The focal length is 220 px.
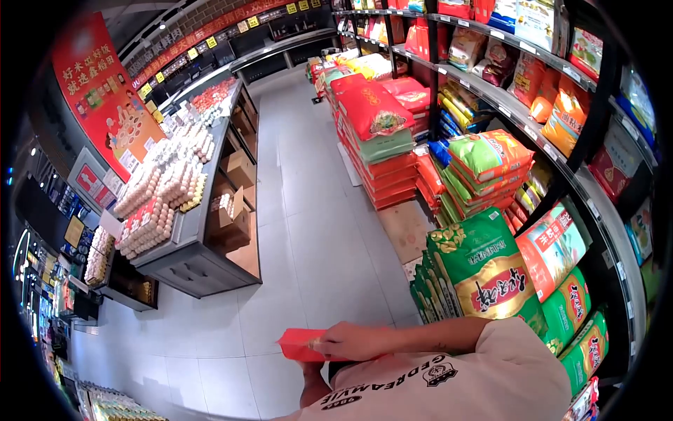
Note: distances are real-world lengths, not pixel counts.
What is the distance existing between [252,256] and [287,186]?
80.5cm

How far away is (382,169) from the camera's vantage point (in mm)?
1481

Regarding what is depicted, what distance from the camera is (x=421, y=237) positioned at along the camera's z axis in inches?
60.76

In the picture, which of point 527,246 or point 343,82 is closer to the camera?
point 527,246

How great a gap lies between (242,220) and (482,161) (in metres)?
1.783

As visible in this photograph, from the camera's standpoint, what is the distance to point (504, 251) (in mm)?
641

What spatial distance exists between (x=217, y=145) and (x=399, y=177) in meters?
1.494

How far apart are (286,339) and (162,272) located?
4.669ft

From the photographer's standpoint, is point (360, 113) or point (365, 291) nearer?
point (360, 113)

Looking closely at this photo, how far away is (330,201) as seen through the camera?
75.45 inches

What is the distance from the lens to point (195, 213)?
43.55 inches

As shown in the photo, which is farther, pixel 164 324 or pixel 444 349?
pixel 164 324

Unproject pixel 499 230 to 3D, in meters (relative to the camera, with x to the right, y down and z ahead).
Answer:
(0.671, 0.066, 0.710)

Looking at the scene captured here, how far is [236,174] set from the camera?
2.034 metres

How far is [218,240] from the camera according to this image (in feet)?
5.312

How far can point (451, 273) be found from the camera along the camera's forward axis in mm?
718

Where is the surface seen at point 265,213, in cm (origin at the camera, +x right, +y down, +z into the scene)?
(-71.0, -0.9, 202.0)

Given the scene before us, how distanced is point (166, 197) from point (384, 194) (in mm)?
1546

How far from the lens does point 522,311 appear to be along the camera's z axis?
0.501 metres

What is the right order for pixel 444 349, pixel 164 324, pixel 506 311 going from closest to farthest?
pixel 444 349, pixel 506 311, pixel 164 324

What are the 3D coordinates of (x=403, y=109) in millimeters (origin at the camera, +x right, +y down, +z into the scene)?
(401, -642, 1174)

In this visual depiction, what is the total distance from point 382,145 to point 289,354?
1.198 metres

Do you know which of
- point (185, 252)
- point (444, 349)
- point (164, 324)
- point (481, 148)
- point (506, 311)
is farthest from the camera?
point (164, 324)
